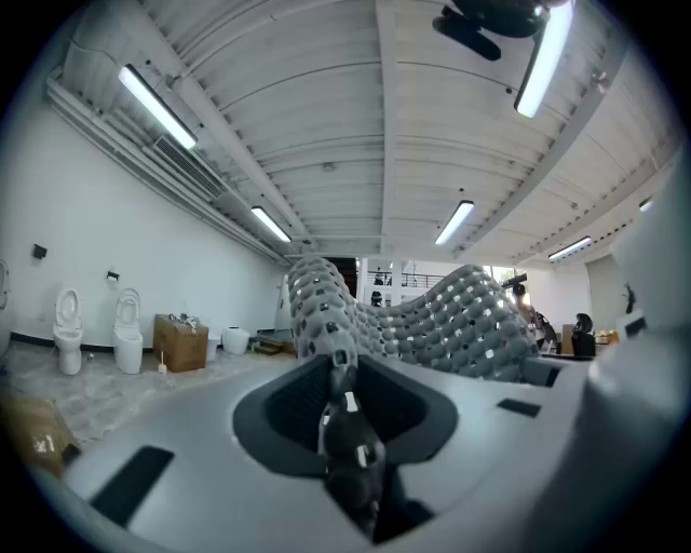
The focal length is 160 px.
Let me know the depth of point [390, 214]. [m] 2.68 metres or so.
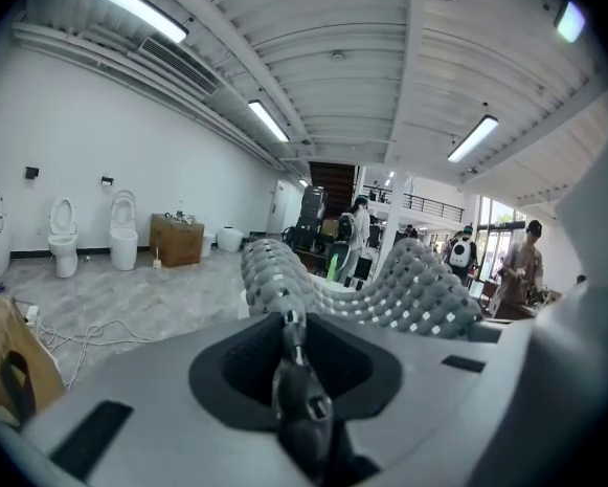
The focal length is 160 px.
Let me know the depth of point [241, 182]. [m] 3.67 metres or so.
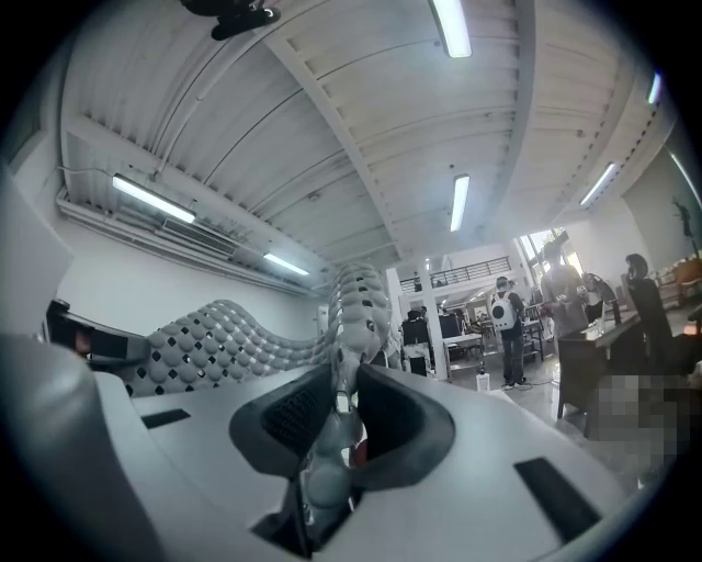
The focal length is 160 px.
Let me know the depth of point [423, 233]. [m] 3.07 metres or so.
